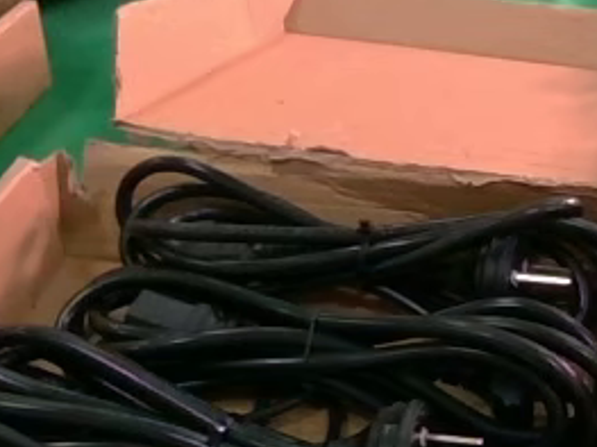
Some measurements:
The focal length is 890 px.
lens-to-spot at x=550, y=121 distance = 41.6 centimetres
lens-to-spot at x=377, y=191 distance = 35.5 centimetres
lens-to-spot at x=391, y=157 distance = 38.9 centimetres
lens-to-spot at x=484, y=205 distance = 34.1 centimetres
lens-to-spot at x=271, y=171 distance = 36.9 centimetres
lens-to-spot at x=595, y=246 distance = 31.7 centimetres
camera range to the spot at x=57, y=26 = 56.6 centimetres
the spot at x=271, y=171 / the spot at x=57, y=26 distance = 25.8 centimetres
